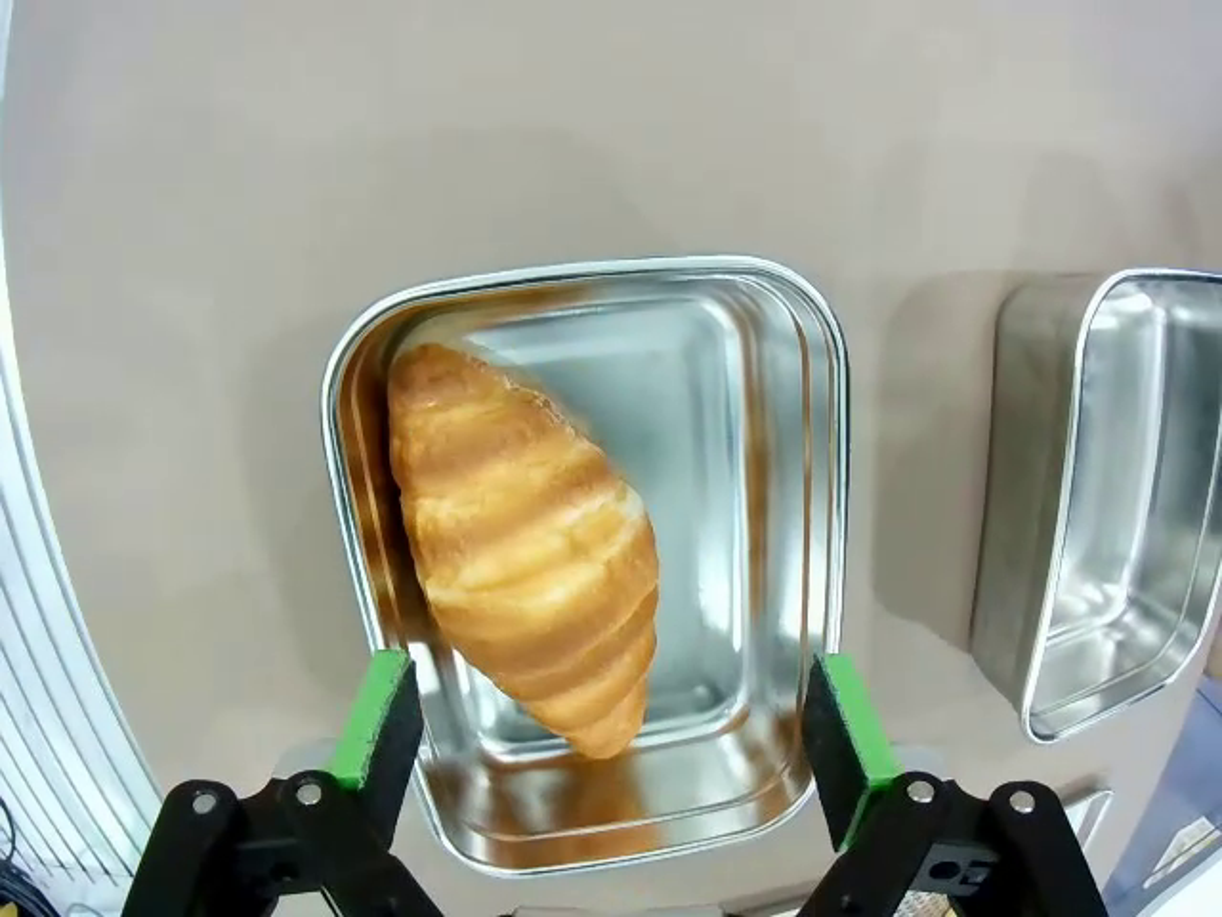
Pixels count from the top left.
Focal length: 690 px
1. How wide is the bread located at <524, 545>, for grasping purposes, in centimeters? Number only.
6.6
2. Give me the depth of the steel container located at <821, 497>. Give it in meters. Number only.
0.182
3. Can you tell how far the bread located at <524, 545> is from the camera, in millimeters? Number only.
176
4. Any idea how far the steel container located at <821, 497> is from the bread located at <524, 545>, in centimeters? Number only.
8.1
